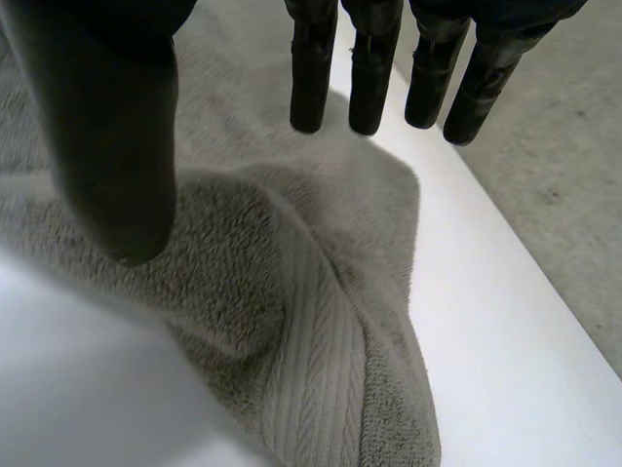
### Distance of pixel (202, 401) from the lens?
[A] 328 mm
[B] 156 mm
B

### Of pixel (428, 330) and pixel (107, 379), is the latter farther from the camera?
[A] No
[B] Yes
A

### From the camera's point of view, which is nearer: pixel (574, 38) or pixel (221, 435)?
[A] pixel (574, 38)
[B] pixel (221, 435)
B

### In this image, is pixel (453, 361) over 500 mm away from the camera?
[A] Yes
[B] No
B

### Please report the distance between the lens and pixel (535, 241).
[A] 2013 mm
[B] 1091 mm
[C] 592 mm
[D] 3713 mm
C

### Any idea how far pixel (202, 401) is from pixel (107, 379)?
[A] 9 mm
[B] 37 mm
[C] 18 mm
B

